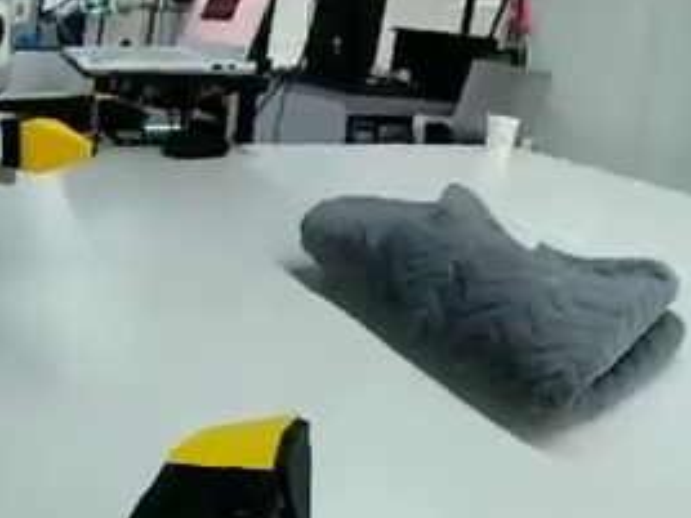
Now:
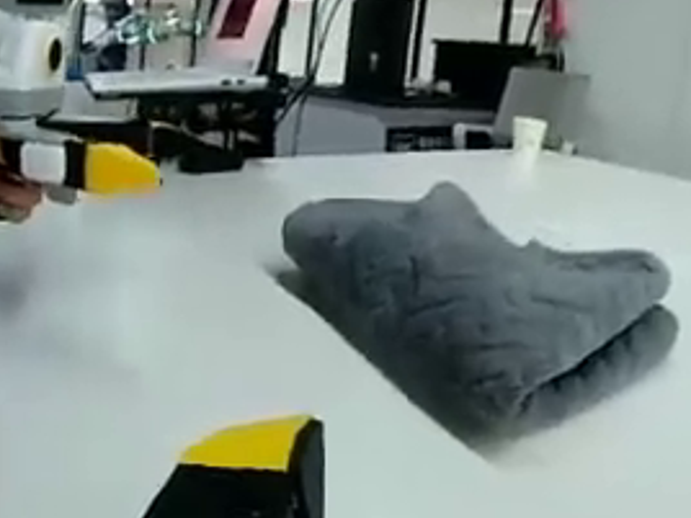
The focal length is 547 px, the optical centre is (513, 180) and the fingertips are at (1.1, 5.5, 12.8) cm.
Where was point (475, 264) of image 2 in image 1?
[511, 268]
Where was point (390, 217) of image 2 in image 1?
[417, 218]
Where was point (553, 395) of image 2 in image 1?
[594, 394]
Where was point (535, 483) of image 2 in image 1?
[559, 480]
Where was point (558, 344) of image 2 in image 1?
[602, 346]
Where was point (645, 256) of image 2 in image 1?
[657, 264]
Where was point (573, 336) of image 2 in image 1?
[613, 339]
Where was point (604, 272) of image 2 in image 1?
[624, 278]
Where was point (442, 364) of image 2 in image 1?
[499, 365]
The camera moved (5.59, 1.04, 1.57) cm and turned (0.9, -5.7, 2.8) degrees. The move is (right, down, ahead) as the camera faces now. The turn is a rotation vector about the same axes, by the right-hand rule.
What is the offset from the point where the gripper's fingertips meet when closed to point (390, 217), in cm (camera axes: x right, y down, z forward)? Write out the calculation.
Same point in image 1: (417, 218)
Lens distortion: small
Without the rotation = (417, 218) rotated by (-0.9, 5.7, -2.8) degrees = (474, 229)
Parallax in x = 474 − 390 = 84 px
Pixels from centre = 474 − 513 = -39 px
Depth = (focal length × move right − pixels from centre × move ahead) / parallax = (547 × 5.59 − (-39) × 1.57) / 84 = (3057.73 − (-61.23)) / 84 = 3118.96 / 84 = 37.1 cm
Right of the camera ≈ -8.5 cm
Down from the camera ≈ 2.6 cm
From the fingertips = (right, down, depth) − fingertips = (-8.5, 2.6, 37.1) − (1.1, 5.5, 12.8) = (-9.6, -2.9, 24.3) cm
If I closed now, would that point be between the fingertips? no
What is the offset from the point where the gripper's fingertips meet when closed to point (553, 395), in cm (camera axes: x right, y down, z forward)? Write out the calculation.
Same point in image 1: (594, 394)
Lens distortion: large, but it has little effect on this depth
Without the rotation = (594, 394) rotated by (-0.9, 5.7, -2.8) degrees = (662, 403)
Parallax in x = 662 − 553 = 109 px
Pixels from centre = 662 − 513 = 149 px
Depth = (focal length × move right − pixels from centre × move ahead) / parallax = (547 × 5.59 − 149 × 1.57) / 109 = (3057.73 − 233.93) / 109 = 2823.8 / 109 = 25.9 cm
Right of the camera ≈ 2.0 cm
Down from the camera ≈ 10.8 cm
From the fingertips = (right, down, depth) − fingertips = (2.0, 10.8, 25.9) − (1.1, 5.5, 12.8) = (0.9, 5.3, 13.1) cm
If I closed now, would that point be between the fingertips? no
